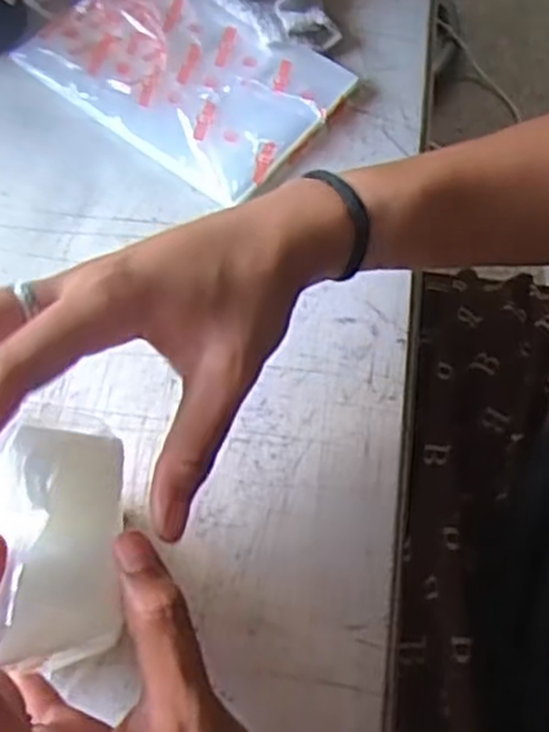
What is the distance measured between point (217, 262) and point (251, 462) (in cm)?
12.9

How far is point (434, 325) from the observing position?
0.520m

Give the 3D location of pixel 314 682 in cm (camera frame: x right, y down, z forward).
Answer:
(1.7, 13.0, 35.5)

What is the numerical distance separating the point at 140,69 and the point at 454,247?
241 mm

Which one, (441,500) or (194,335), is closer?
(194,335)

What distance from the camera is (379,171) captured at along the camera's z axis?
1.096ft

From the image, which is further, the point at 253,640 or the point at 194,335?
the point at 253,640

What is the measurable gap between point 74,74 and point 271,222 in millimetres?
236

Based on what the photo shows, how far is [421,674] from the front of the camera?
444mm

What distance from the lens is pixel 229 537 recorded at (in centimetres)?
37.9

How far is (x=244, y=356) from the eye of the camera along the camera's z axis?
28.7 centimetres

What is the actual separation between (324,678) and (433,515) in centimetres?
16.2

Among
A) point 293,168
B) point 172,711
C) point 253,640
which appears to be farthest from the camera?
point 293,168

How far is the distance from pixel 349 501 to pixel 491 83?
1287 millimetres

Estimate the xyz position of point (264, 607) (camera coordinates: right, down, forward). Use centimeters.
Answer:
(-0.4, 10.3, 36.8)

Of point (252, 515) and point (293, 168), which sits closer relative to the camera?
point (252, 515)

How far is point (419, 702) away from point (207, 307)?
26.6 centimetres

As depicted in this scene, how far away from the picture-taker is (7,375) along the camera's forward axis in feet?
0.843

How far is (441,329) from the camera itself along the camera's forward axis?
51.9cm

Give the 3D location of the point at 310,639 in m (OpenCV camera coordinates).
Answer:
(0.016, 0.115, 0.362)

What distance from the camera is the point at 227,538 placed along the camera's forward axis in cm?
37.9

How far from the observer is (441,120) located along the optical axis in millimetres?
1419

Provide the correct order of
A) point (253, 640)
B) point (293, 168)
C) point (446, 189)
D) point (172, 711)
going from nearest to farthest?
point (172, 711), point (446, 189), point (253, 640), point (293, 168)
